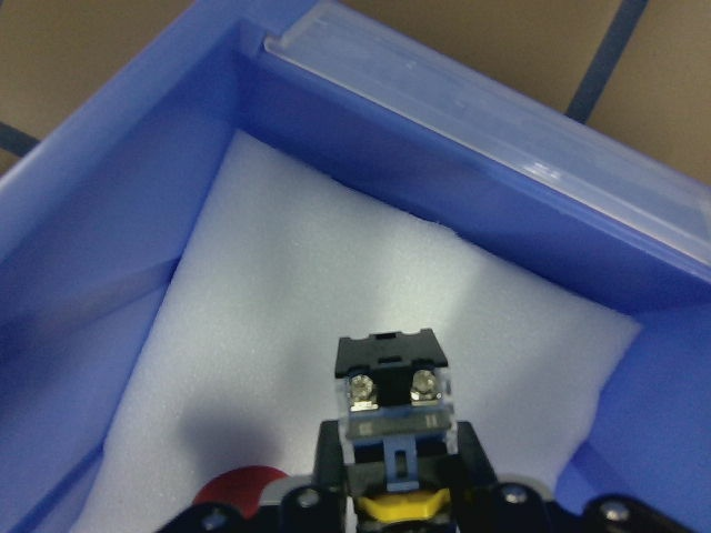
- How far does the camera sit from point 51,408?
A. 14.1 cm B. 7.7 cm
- A
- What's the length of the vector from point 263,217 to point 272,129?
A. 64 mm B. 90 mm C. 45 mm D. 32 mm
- D
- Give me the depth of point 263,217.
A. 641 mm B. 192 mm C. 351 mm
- B
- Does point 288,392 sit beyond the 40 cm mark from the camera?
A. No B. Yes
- A
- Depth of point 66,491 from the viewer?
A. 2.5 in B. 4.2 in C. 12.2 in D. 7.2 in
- D
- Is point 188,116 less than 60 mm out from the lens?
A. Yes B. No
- B
